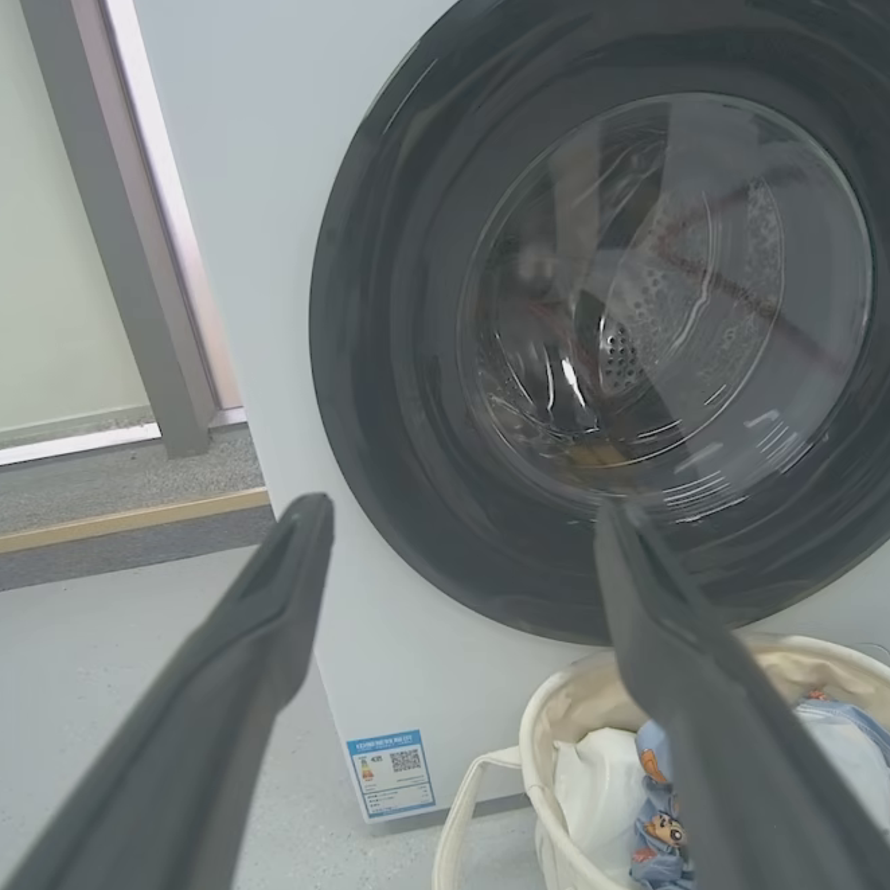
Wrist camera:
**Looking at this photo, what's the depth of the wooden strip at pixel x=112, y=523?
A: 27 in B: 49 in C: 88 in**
B

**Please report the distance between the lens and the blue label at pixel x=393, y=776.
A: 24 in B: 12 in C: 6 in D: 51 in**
A

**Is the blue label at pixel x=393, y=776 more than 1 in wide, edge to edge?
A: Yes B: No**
A

